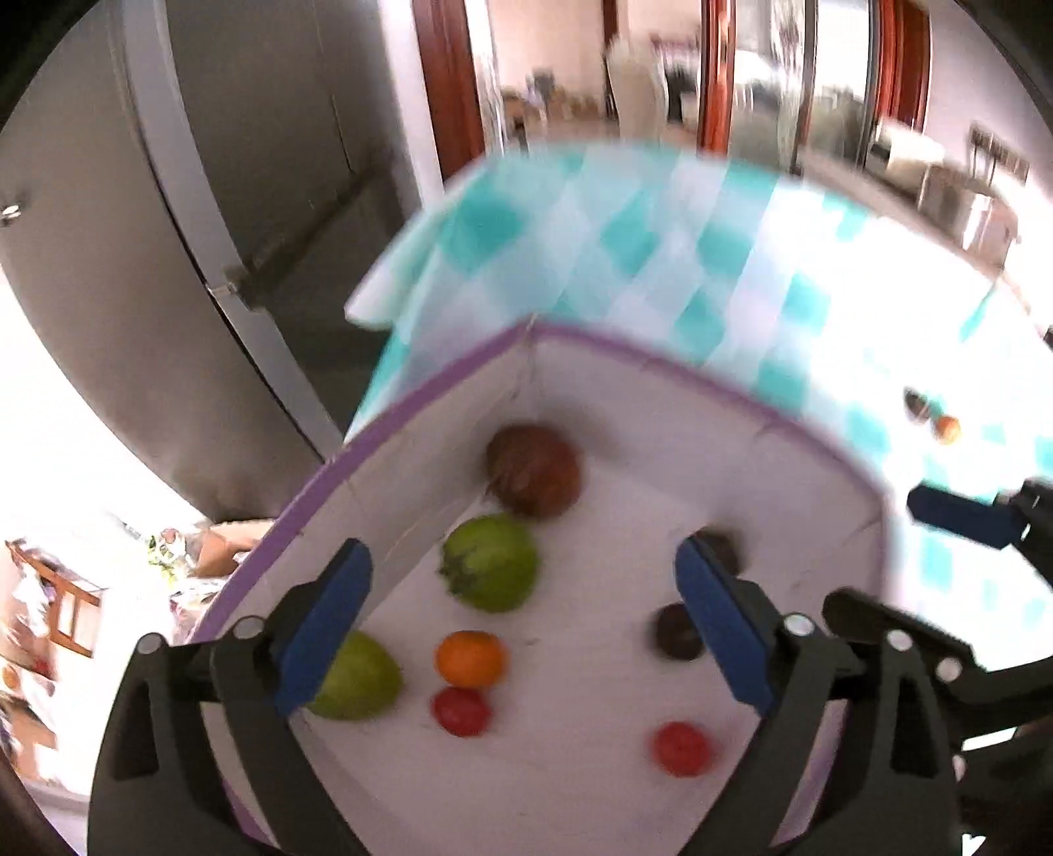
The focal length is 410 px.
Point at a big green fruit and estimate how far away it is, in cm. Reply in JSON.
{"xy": [490, 562], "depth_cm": 20.9}
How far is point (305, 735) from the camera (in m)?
0.188
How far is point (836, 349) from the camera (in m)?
0.340
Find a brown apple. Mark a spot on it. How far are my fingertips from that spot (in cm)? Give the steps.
Where the fingertips would meet: at (524, 538), depth ~ 13.1 cm
Brown apple: at (535, 469), depth ~ 24.2 cm
Forward = object depth - fingertip depth = 24.2 - 13.1 = 11.1 cm
Right of the fingertips ~ 0.6 cm
Down from the fingertips ~ -1.3 cm
Straight-line distance = sqrt(forward**2 + right**2 + down**2) = sqrt(11.1**2 + 0.6**2 + (-1.3)**2) = 11.2 cm
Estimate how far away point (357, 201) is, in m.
0.619
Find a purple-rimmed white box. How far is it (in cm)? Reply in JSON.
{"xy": [658, 368], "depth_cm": 21.9}
